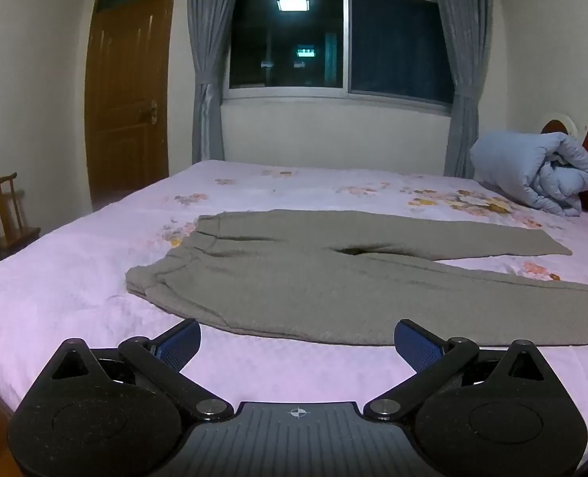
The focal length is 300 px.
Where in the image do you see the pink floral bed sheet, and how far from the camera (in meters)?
[81,286], 0.278 meters

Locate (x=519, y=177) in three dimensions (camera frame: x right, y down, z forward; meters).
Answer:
(0.863, -0.246, 0.876)

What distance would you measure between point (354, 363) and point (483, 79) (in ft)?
7.167

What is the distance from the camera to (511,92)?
1492 mm

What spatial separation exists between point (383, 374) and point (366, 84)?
6.478ft

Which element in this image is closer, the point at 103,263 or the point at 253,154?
the point at 103,263

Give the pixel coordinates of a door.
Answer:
(125, 88)

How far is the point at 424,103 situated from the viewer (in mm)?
1691

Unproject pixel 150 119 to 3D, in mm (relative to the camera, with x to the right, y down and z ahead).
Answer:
(-1050, -876, 1856)

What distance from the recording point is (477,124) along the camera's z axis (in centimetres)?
155.4

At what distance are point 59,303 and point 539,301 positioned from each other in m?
0.537

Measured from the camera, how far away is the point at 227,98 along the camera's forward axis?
1835 mm

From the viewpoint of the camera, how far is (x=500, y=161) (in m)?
1.022

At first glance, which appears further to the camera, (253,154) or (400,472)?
(253,154)

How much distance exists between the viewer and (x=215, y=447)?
4.7 centimetres

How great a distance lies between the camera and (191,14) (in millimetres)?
1449

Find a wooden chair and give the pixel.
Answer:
(6, 218)

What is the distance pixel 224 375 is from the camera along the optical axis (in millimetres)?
172

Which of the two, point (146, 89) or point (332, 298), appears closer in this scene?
point (332, 298)
